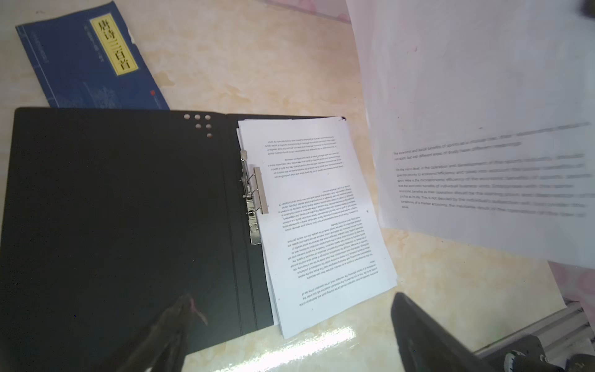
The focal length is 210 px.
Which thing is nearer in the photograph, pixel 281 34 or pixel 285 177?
pixel 285 177

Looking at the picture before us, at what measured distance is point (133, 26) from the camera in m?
0.35

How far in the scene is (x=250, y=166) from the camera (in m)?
0.33

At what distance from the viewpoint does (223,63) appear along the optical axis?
383mm

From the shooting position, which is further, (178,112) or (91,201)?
(178,112)

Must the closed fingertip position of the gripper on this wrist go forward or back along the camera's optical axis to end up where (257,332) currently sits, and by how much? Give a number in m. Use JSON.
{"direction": "forward", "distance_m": 0.182}

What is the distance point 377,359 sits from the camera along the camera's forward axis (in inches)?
12.39

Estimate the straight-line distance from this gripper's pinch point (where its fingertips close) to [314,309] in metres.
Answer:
0.24

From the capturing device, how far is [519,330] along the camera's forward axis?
1.368 ft

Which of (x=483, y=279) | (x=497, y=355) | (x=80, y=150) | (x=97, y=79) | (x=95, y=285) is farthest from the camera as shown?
(x=483, y=279)

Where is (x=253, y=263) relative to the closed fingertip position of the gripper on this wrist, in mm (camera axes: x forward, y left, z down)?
(202, 53, 52)

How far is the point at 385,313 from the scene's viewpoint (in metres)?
0.34

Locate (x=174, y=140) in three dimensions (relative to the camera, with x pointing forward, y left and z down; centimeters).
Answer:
(30.4, 17.1, -6.2)

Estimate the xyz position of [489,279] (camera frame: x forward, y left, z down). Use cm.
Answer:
(43.1, -41.1, 18.2)

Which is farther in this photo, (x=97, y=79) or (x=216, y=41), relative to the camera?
(x=216, y=41)

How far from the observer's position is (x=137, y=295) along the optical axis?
24.4cm

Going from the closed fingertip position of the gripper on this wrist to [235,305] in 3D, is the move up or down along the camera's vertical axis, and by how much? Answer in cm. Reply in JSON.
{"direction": "down", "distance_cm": 9.7}

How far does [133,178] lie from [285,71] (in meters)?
0.32

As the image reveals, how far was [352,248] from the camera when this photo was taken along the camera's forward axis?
35.1cm

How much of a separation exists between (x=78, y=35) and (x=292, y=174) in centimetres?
36.7

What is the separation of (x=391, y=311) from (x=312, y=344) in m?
0.25

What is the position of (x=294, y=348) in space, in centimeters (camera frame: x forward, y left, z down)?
(28.4, -0.5, 20.8)

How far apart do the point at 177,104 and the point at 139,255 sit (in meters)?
0.21

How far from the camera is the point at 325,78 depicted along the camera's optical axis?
45.3 cm

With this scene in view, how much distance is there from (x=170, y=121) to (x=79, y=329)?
9.94 inches

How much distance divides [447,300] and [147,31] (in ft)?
2.27

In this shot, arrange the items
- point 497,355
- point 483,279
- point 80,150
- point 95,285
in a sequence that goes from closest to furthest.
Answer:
point 95,285
point 80,150
point 497,355
point 483,279
